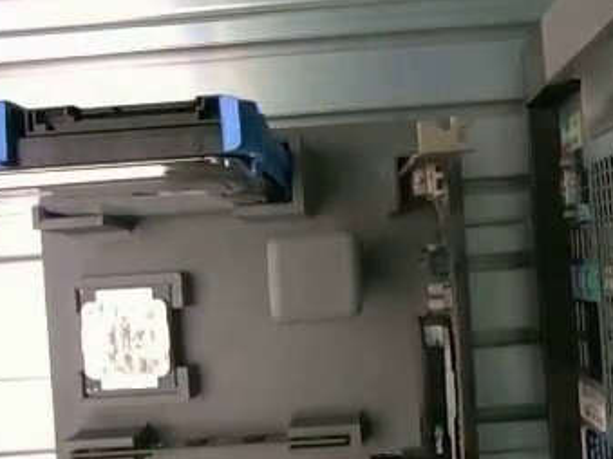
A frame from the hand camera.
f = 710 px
Seen from the camera, of point x=196, y=190 and point x=250, y=356 the further one is point x=250, y=356.
The distance between the lens and point x=572, y=315 is 0.340 metres.
In camera coordinates, point x=349, y=26 has a depth of 0.375 metres.
Point x=230, y=427 lies at roughly 0.362 metres from the camera.
The estimated depth of point x=433, y=82 from the camera is 0.368 metres.
Along the camera's viewing axis, point x=263, y=398 is 0.361 metres out.
